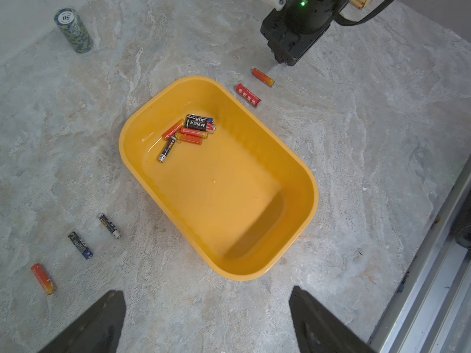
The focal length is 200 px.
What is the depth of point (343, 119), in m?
0.34
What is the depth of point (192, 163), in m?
0.31
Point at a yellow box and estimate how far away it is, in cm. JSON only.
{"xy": [312, 189], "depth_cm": 23.7}
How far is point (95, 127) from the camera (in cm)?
32.1
